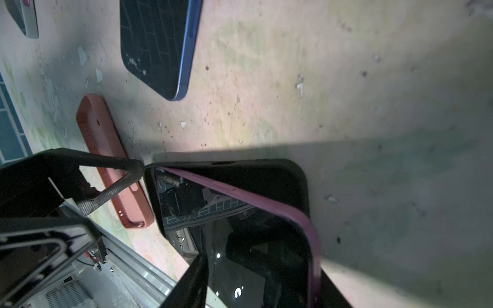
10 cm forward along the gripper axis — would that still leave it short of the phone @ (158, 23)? No
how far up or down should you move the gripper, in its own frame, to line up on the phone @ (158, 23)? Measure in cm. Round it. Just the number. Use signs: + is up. 11
